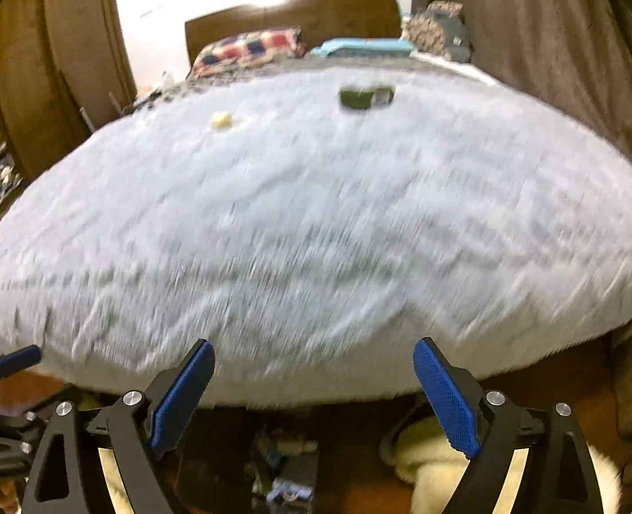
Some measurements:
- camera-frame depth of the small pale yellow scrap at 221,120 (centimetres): 32.6
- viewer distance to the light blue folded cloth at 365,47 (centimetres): 117.5
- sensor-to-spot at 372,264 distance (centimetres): 15.8
